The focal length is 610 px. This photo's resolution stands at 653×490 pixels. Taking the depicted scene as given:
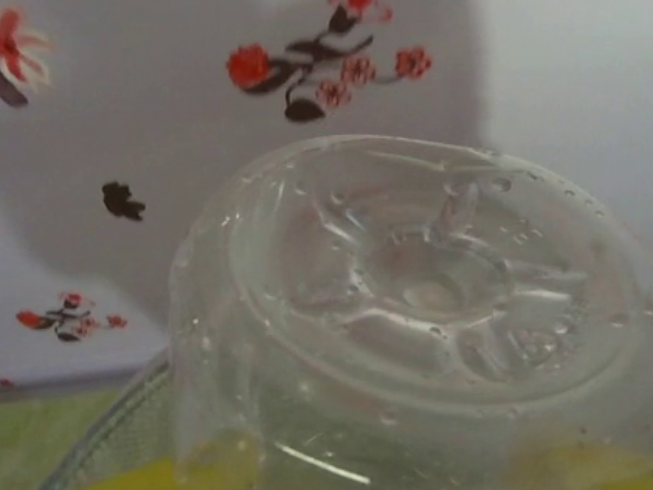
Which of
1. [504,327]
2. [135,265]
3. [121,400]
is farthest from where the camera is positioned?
[135,265]

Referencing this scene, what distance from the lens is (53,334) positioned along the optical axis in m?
0.649

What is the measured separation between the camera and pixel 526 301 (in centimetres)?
11.3

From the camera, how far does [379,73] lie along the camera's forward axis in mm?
354

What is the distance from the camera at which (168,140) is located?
419mm

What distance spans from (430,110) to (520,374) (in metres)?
0.282

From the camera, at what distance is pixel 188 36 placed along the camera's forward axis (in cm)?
35.3

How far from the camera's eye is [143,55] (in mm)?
367

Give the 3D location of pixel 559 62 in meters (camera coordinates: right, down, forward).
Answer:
(0.132, -0.104, 0.331)

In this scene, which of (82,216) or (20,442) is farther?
(20,442)

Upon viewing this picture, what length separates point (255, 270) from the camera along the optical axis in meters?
0.122

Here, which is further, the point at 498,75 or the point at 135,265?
the point at 135,265

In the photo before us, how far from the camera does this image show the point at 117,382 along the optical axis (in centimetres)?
67.4

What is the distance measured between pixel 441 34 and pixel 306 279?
0.252 meters

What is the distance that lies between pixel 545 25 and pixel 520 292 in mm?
253

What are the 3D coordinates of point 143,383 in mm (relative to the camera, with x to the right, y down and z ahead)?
(-76, 58, 261)

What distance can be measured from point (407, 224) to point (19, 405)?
72.3 centimetres
